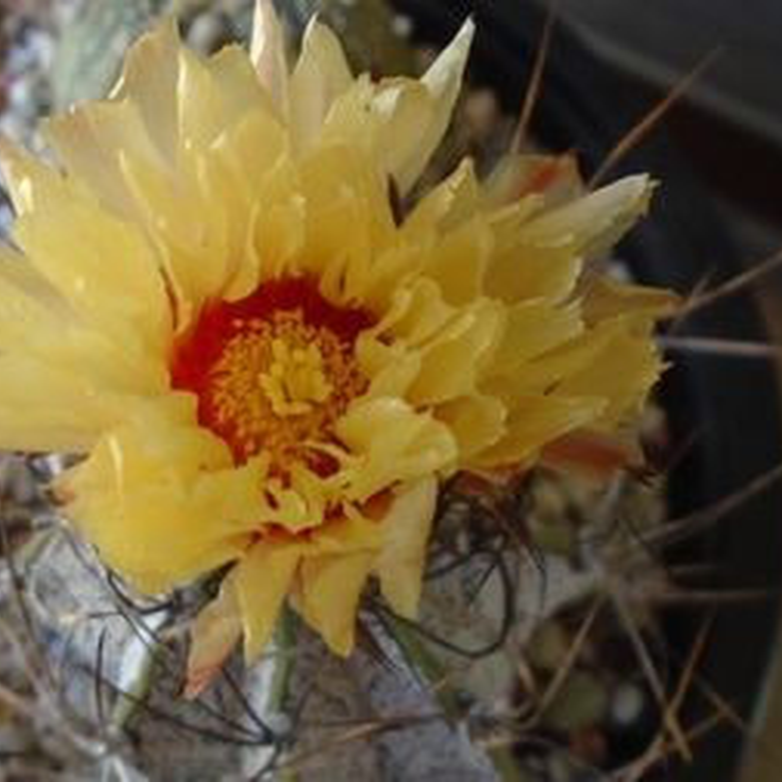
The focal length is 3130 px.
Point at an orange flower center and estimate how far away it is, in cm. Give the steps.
Pixel: (273, 372)
Opposite edges: (199, 421), (363, 310)
Apparent span = √((363 − 199)² + (421 − 310)²) = 198 px
Physical span ≈ 1.7 cm
Distance = focal length × physical span / apparent span = 3130 × 1.7 / 198 = 26.9 cm
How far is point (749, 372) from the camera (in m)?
0.387
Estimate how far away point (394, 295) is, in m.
0.260
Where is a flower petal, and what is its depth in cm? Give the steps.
Pixel: (165, 502)
Opposite edges: (63, 486), (267, 514)
Apparent span = √((267 − 63)² + (514 − 486)²) = 206 px
Physical span ≈ 1.7 cm
Distance = focal length × physical span / apparent span = 3130 × 1.7 / 206 = 25.8 cm
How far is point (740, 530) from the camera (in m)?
0.381
